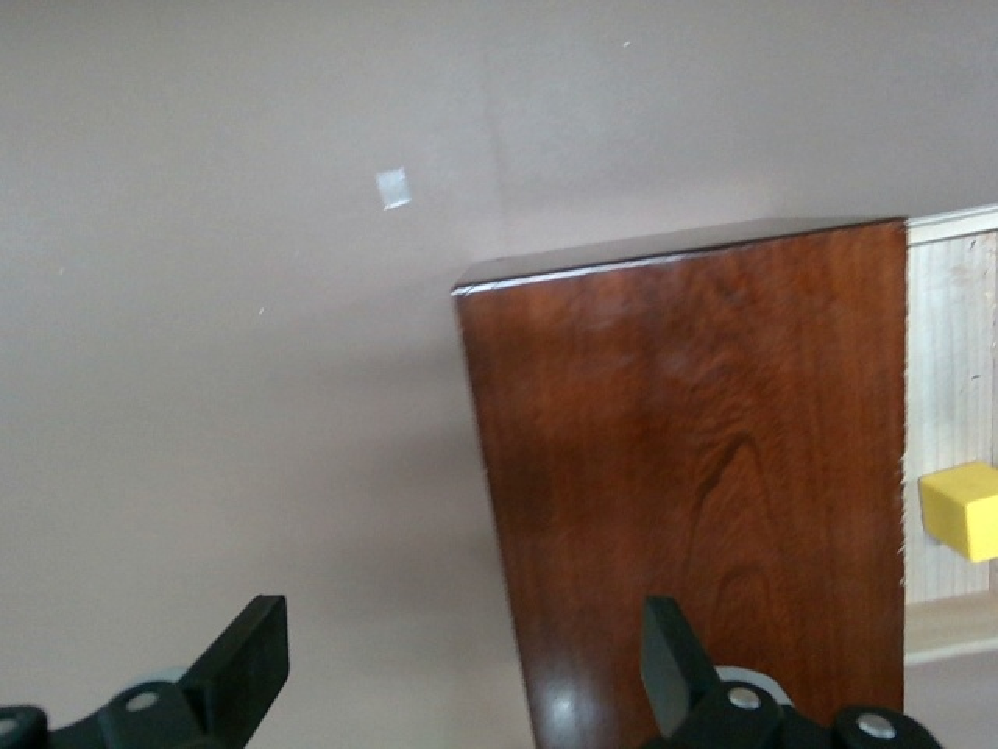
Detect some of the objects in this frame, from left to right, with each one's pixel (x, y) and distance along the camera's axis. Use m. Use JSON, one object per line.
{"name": "brown wooden box", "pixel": [713, 422], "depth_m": 0.358}
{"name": "yellow block", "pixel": [959, 504], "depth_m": 0.429}
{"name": "light wooden shelf", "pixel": [967, 624], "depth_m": 0.464}

